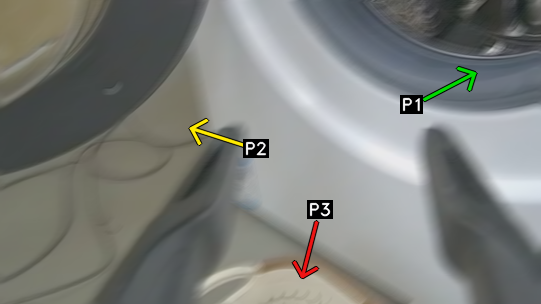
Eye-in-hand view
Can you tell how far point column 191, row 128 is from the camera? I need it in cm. Roughly 94.4 centimeters
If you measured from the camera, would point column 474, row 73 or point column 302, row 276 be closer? Point column 474, row 73
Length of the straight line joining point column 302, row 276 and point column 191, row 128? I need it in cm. Roughly 54.0 centimeters
